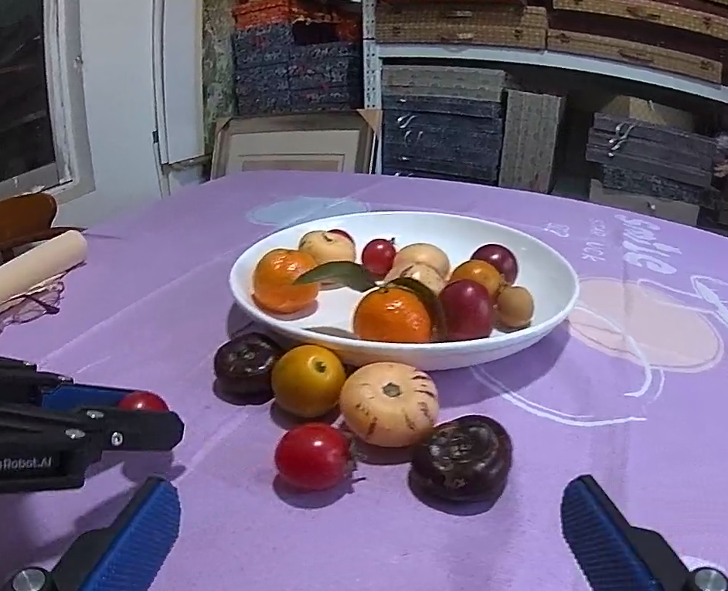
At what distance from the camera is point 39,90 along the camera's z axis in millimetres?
1201

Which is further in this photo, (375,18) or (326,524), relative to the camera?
(375,18)

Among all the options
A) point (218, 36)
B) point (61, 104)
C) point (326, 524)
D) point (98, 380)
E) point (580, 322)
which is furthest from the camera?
point (218, 36)

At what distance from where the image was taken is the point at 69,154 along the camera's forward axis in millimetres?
1311

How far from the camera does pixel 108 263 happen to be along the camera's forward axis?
48.7 cm

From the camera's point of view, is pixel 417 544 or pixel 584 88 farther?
pixel 584 88

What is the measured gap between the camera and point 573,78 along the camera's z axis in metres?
1.277

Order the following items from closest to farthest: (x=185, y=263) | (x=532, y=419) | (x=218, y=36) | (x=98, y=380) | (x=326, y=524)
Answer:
(x=326, y=524) → (x=532, y=419) → (x=98, y=380) → (x=185, y=263) → (x=218, y=36)

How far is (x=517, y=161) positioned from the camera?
138.9 cm

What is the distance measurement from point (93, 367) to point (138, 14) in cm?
155.3

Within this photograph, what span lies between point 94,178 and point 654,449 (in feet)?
5.278

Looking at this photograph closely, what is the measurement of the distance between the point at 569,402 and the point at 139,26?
1.713 metres

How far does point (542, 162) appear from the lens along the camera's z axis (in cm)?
135.7

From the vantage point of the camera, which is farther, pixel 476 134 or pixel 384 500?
pixel 476 134

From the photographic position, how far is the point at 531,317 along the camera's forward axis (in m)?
0.304

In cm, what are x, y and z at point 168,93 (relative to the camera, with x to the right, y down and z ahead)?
(-69.6, -74.2, 150.0)

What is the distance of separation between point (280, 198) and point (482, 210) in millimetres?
295

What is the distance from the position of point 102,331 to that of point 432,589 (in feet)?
1.030

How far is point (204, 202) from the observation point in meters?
0.712

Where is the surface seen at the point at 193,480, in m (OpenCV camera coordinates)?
(-0.082, 0.087, 0.205)

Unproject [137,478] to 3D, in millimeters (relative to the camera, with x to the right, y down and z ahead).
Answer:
(-113, 88, 204)

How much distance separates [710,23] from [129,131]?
5.977 feet

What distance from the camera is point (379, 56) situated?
141.7 cm
